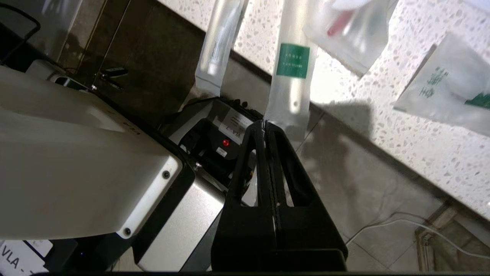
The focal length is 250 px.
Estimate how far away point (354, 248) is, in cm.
106.9
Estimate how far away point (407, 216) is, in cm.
100.2
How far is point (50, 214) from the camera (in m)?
0.213
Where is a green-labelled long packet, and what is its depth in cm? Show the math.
Location: (292, 69)
Opposite edges: (274, 68), (312, 74)
Span in the image = √((312 − 274)² + (74 − 68)²) = 38 px
Physical span ≈ 3.6 cm
Distance from the camera = focal length × physical span / span in the image = 250 × 3.6 / 38 = 23.7 cm
